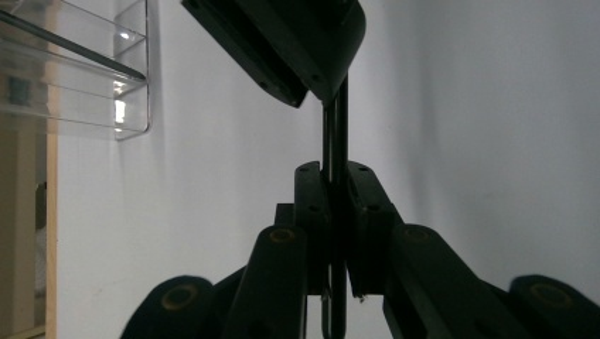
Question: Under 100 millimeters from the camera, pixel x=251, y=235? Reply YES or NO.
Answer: NO

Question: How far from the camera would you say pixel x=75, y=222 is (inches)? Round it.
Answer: 13 inches.

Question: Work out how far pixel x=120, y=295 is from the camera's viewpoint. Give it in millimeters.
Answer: 281 millimeters, roughly.

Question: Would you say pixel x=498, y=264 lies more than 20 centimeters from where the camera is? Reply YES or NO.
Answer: NO

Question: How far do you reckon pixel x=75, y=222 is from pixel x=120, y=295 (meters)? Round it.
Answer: That's roughly 0.11 meters.

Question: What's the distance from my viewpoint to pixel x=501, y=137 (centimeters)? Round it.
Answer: Depth: 13 centimeters.

